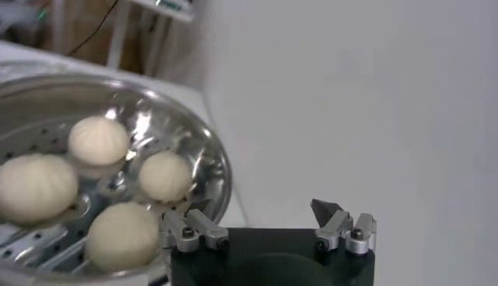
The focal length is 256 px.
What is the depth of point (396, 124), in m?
0.338
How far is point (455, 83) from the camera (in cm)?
29.0
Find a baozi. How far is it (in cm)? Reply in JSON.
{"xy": [161, 175], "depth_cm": 35.3}
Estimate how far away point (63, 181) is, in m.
0.279
